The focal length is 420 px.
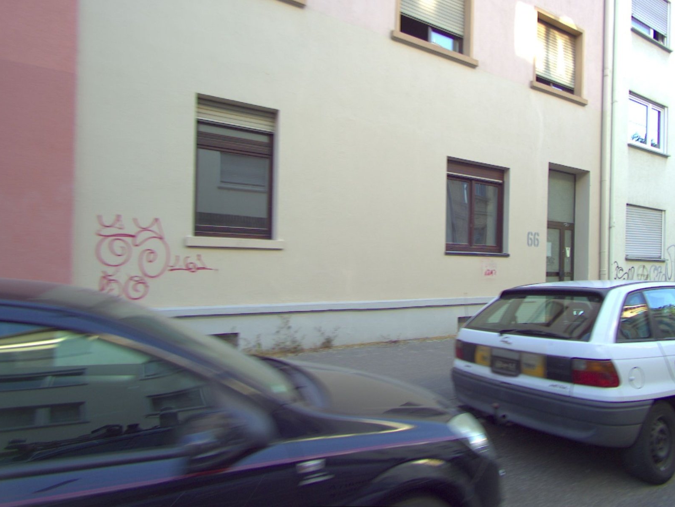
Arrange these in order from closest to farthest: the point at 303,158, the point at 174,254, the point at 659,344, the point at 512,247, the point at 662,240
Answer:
the point at 659,344 → the point at 174,254 → the point at 303,158 → the point at 512,247 → the point at 662,240

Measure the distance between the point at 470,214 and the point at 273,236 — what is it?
409 centimetres

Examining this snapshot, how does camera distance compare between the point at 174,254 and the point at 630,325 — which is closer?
the point at 630,325

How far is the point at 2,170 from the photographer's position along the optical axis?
446 cm

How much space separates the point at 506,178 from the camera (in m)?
8.17

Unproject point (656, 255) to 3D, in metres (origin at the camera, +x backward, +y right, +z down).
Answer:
(-11.16, 8.87, 0.06)

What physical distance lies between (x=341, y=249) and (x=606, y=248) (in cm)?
722

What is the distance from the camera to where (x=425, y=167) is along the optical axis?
713cm

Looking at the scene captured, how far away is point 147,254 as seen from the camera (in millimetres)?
5144

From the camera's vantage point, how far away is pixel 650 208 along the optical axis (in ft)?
36.0

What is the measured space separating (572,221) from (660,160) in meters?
3.96

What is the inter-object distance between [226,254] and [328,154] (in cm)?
212

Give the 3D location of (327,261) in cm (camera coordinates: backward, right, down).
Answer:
(-630, -15, 12)

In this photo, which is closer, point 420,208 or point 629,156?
point 420,208

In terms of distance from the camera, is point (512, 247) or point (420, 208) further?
point (512, 247)

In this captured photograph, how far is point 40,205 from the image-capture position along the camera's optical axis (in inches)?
182

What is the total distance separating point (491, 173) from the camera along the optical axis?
8170 mm

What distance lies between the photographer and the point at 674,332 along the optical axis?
3.28 meters

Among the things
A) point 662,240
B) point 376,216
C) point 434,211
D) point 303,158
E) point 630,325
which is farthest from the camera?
point 662,240

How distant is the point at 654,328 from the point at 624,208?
893 cm

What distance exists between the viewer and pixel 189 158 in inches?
212

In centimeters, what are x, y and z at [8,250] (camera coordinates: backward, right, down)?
(-449, -343, -3)

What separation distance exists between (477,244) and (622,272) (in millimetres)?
4967
